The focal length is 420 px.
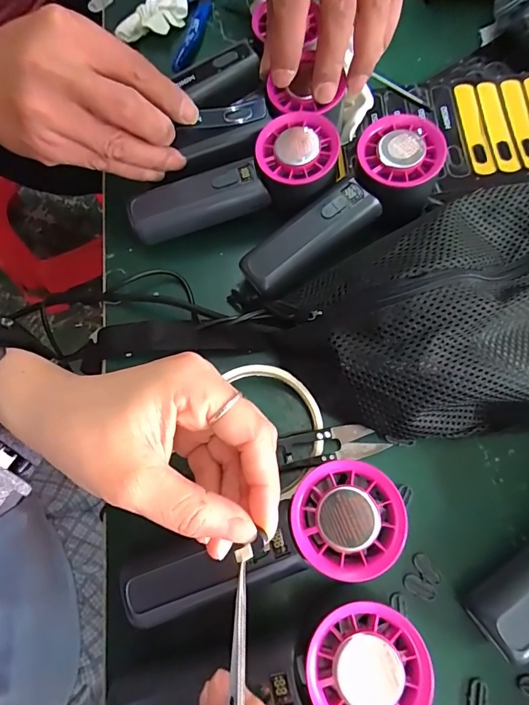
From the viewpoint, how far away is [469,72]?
0.37m

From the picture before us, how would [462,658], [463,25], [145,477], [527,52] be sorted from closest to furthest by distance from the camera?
[145,477] < [462,658] < [527,52] < [463,25]

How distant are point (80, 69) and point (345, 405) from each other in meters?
0.26

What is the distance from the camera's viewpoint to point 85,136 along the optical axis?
268 mm

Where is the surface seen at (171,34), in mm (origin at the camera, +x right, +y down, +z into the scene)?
(-87, -298, 395)

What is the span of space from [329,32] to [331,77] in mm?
28

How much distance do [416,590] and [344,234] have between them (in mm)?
230

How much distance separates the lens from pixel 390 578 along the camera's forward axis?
0.25 metres

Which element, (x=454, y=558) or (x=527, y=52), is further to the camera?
(x=527, y=52)

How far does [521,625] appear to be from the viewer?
0.22 metres

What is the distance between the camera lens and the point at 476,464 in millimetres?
276

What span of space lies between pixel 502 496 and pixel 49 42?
0.39m

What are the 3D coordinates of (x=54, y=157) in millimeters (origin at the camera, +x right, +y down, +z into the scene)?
(-140, -130, 282)

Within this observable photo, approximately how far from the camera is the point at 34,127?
259 mm

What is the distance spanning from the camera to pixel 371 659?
0.20 meters

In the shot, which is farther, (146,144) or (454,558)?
(146,144)

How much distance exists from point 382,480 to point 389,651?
7.7cm

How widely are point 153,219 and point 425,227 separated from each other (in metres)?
0.18

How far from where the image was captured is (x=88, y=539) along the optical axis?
331 millimetres

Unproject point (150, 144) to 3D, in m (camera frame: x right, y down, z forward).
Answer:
(-0.078, -0.142, 0.289)

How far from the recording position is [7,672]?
0.25m

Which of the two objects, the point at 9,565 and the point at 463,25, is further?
the point at 463,25

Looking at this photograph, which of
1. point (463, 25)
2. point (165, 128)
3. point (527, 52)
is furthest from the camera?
point (463, 25)
